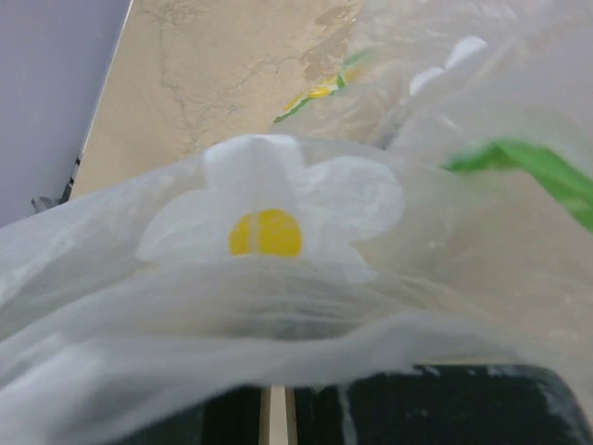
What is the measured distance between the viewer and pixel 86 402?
0.030 metres

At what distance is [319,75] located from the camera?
0.284m

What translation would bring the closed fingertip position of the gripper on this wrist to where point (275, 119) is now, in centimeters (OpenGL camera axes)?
(-1.0, 10.6, -15.7)

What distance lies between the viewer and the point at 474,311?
19.9cm

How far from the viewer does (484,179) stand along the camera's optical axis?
0.215m

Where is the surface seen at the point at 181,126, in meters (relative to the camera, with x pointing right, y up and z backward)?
(-0.108, 0.089, -0.372)

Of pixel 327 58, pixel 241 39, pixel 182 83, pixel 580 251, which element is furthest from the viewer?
pixel 182 83

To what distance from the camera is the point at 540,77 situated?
8.05 inches

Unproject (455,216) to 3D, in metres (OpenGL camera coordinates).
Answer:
(0.082, 0.003, -0.211)

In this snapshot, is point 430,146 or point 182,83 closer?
point 430,146

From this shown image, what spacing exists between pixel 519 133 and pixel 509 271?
2.77 inches

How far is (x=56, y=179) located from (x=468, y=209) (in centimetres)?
54.4

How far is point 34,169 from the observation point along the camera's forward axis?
52.3 cm

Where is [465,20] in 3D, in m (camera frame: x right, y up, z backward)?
(0.095, 0.113, -0.228)

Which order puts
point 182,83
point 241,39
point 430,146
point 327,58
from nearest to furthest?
point 430,146
point 327,58
point 241,39
point 182,83

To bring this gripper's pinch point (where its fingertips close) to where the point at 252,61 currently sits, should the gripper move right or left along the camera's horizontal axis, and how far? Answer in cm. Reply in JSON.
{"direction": "left", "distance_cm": 2.9}

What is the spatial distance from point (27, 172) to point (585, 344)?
23.85 inches

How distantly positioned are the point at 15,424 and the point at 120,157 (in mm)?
446

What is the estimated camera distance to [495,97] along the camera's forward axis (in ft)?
0.706

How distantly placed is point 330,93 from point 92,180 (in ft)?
1.079

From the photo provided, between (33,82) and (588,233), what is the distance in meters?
0.561

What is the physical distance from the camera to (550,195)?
0.202 metres

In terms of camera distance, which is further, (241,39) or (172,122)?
(172,122)

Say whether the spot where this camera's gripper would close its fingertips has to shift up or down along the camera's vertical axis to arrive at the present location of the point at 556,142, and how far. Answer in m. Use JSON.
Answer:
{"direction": "up", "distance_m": 0.067}

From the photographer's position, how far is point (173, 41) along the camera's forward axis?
38.7cm

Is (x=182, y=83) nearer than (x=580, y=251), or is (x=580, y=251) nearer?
(x=580, y=251)

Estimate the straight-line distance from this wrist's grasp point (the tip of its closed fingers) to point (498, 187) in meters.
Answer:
0.137
